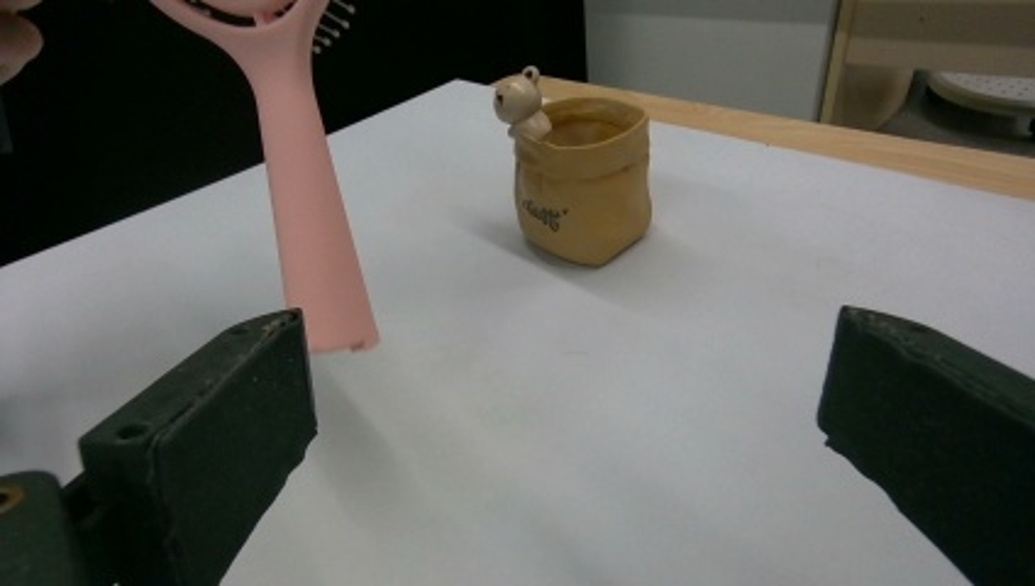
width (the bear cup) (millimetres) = 75
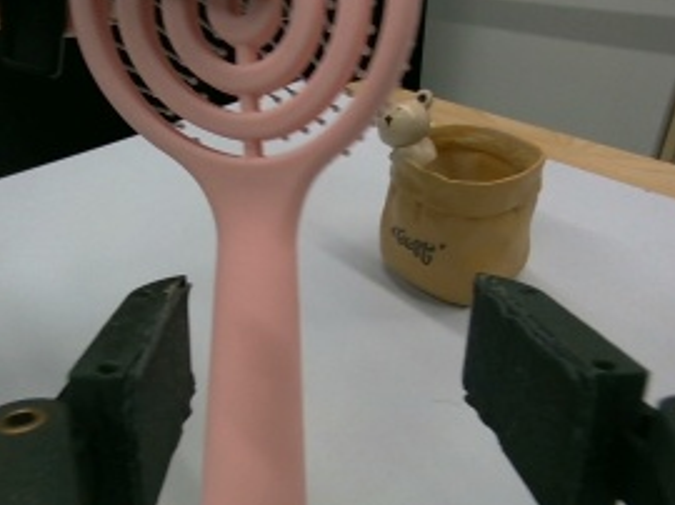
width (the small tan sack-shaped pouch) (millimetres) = 75
